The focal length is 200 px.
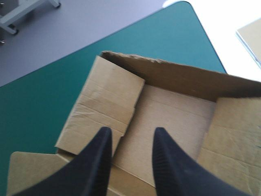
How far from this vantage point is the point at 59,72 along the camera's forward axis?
21.55 inches

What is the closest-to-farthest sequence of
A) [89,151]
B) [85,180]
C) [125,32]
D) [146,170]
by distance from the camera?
[85,180], [89,151], [146,170], [125,32]

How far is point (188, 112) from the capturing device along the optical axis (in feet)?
1.241

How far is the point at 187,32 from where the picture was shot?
43.2 cm

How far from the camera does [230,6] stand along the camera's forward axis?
42.0 cm

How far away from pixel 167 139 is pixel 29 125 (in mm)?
515

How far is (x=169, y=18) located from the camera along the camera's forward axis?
18.19 inches

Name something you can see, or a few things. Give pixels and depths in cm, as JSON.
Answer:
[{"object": "tray", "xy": [171, 114], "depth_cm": 39.0}, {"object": "pale flat sheet", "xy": [250, 39], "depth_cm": 38.1}]

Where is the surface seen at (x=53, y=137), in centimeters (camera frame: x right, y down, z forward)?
(-18.1, 11.6, 48.4)

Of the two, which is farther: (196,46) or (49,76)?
(49,76)

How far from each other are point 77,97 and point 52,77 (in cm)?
11.6

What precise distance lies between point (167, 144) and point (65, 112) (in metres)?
0.435

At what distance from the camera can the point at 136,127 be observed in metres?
0.409

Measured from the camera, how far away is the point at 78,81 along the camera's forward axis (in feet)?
1.672

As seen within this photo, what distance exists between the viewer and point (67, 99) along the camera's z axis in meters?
0.505

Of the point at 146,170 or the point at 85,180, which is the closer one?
the point at 85,180

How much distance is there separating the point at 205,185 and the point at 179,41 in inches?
15.71

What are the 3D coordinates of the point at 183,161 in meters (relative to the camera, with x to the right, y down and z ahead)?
(0.022, 0.030, 0.082)
